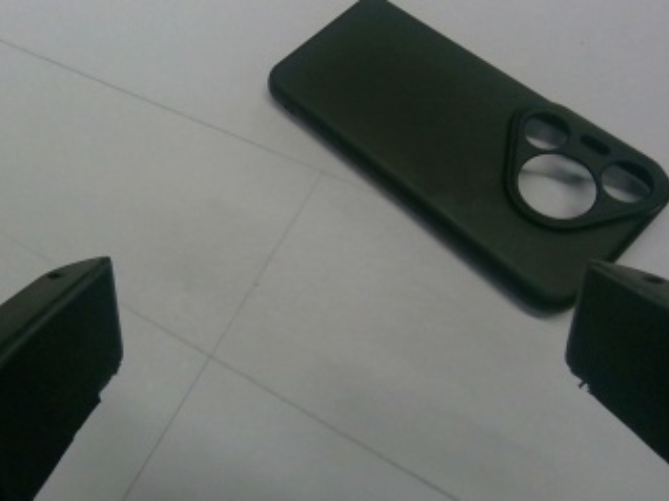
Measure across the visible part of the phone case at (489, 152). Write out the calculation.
Physical span ≈ 16.0 cm
Endpoints: (331, 26), (617, 254)
Apparent span = √((617 - 331)² + (254 - 26)²) = 366 px
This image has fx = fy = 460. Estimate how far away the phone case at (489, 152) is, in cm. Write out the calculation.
Depth = focal length × physical span / apparent span = 460 × 16.0 / 366 = 20.1 cm
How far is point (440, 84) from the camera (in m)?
0.20
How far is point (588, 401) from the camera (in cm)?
15.5
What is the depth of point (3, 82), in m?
0.25
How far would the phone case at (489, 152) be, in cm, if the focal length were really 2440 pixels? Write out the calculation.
Depth = focal length × physical span / apparent span = 2440 × 16.0 / 366 = 106.7 cm
